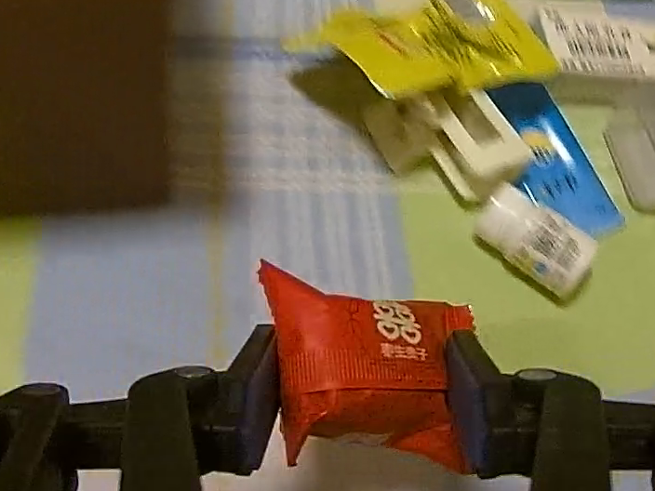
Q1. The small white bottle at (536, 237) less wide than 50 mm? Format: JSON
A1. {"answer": true}

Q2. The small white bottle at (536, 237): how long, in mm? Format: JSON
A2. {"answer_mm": 49}

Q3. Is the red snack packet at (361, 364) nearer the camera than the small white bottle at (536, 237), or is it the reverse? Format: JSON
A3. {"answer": "red snack packet"}

